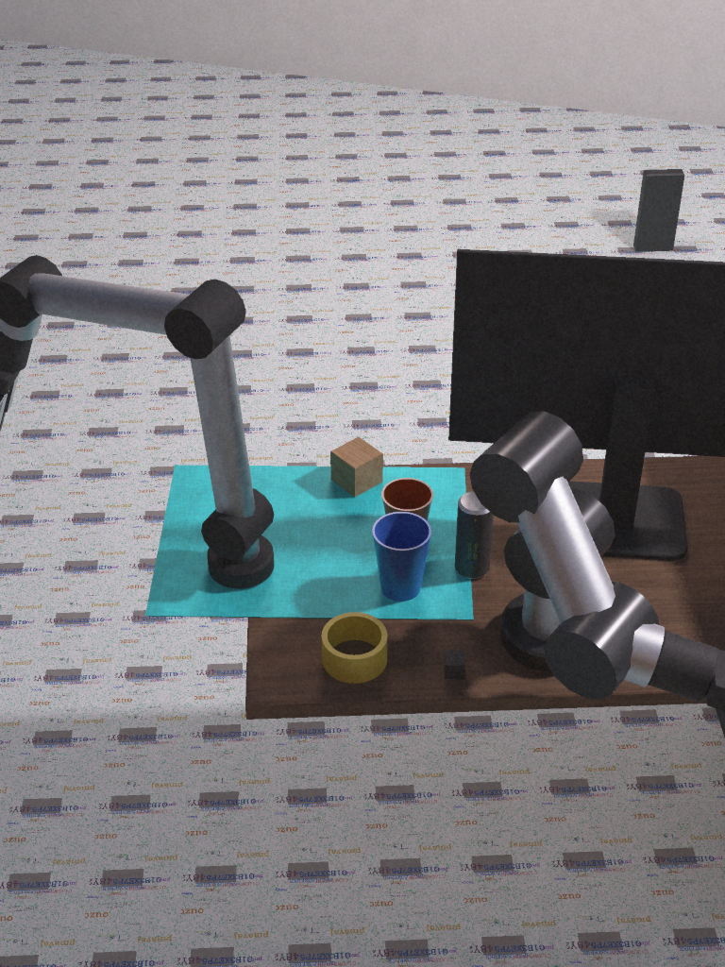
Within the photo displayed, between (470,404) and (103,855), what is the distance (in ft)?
3.445

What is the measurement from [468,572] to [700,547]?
0.373m

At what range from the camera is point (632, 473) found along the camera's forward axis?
2.123 meters

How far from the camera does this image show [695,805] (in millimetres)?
2545

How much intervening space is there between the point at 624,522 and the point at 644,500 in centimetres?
8.6

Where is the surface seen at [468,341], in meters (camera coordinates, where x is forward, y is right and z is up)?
(2.035, 0.154, 0.206)

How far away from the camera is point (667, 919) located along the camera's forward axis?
236.3 centimetres

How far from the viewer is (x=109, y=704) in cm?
273.8

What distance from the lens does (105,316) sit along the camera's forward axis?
1943mm

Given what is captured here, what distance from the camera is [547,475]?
181.8 centimetres

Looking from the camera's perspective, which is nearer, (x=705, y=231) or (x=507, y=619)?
(x=507, y=619)

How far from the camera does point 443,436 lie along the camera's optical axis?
3.397m

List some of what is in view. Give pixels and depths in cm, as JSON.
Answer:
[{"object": "cube", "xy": [357, 466], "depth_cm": 223.5}, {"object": "can", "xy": [473, 537], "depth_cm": 206.5}]

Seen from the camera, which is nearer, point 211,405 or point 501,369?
point 211,405

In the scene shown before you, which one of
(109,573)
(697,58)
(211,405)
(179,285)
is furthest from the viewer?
(697,58)

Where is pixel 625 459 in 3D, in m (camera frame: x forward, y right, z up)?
(2.107, 0.394, 0.036)

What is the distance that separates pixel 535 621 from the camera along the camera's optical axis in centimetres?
196.3

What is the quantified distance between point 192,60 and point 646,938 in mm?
3788
